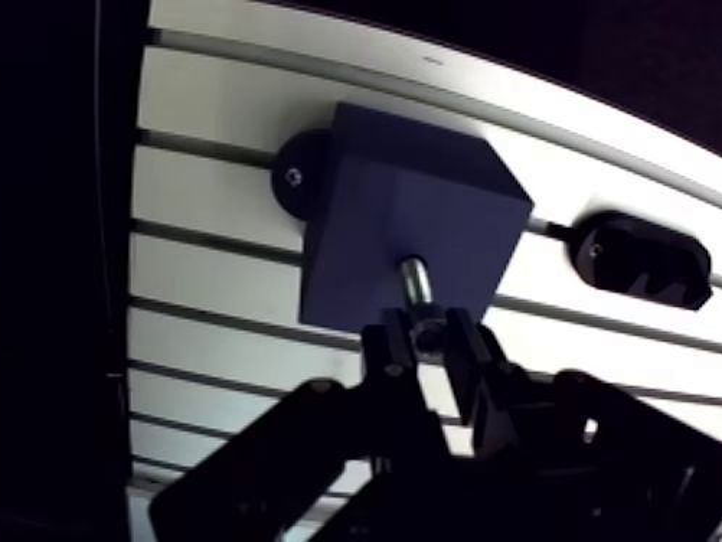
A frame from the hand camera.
> what depth is the slotted table at (218, 310) at
Tell me briefly.
Roughly 30.3 centimetres from the viewpoint.
> I want to know how far the long black holder at (642, 260) is from the camera. Tell me briefly.
26.5 centimetres.
> Camera-to-dark blue block at (411, 188) range? Answer in a sentence.
The depth is 19.4 centimetres.
